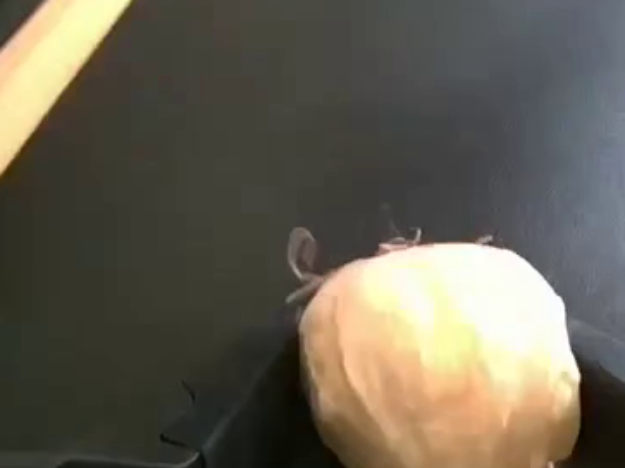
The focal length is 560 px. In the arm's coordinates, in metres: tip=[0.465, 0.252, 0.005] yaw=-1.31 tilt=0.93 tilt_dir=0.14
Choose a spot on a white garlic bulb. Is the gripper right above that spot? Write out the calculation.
White garlic bulb: pixel (439, 375)
Going straight down, the gripper lands at: (433, 343)
Offset right in the picture ≈ -0.005 m
Offset up in the picture ≈ -0.016 m
Picture right, in the arm's axes = (cos(yaw), sin(yaw)) = (cos(-1.31), sin(-1.31)) = (0.258, -0.966)
Picture up, in the arm's axes = (-sin(yaw), cos(yaw)) = (0.966, 0.258)
Move = offset right × picture right + offset up × picture up = -0.005 × (0.258, -0.966) + (-0.016) × (0.966, 0.258) = (-0.017, 0.001) m
Goal = tip + move = (0.465, 0.252) + (-0.017, 0.001) = (0.448, 0.253) m
Distance to move = √((-0.017)² + 0.001²) = 0.017 m
Lined up (within 0.02 m)? 0.017 < 0.02, so yes
